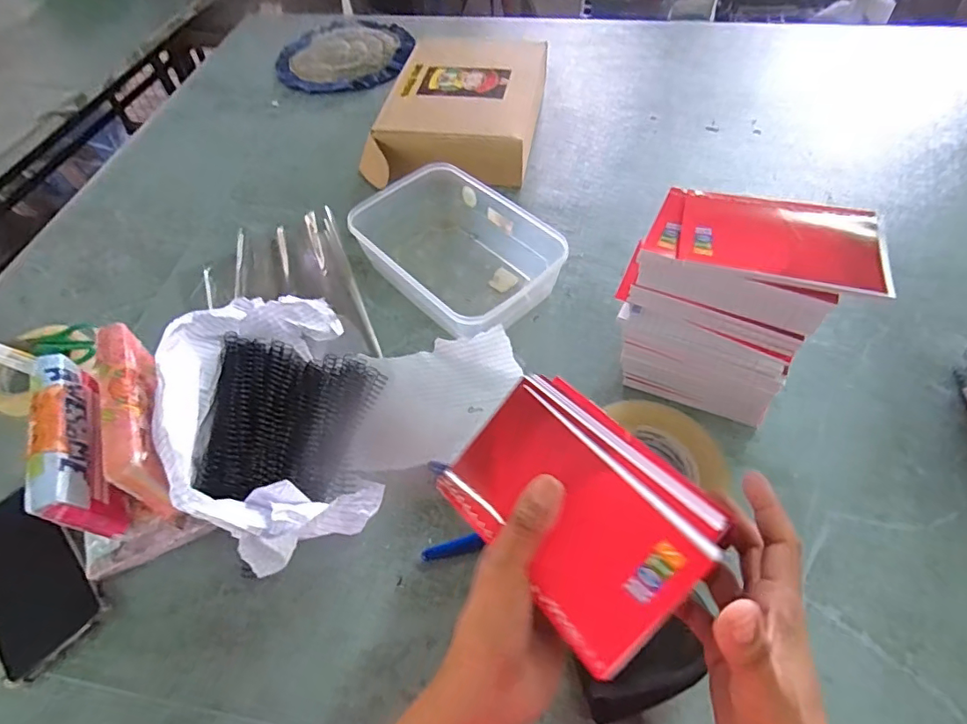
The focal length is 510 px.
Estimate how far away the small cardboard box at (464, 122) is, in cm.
76.3
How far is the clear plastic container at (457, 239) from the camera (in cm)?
59.1
